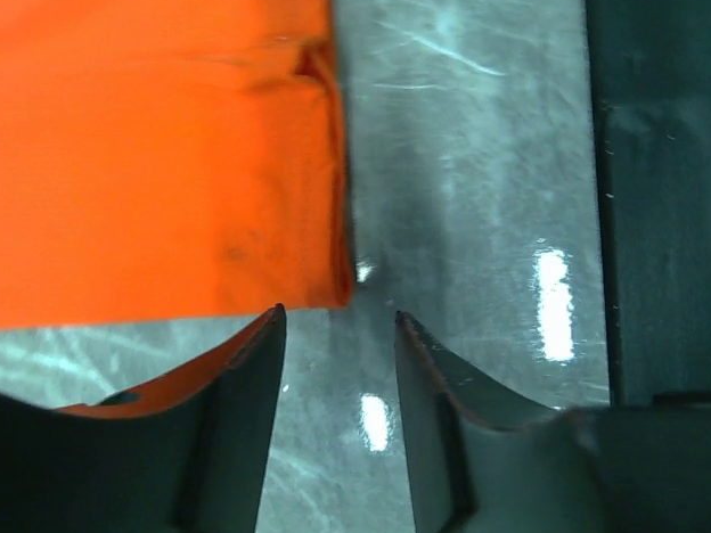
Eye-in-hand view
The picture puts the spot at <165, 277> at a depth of 0.20 m.
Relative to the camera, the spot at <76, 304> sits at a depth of 0.22 m.
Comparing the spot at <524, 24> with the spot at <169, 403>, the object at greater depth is the spot at <524, 24>.
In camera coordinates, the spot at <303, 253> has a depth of 0.19 m.
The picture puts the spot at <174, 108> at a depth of 0.20 m.
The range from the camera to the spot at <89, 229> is 0.21 m.
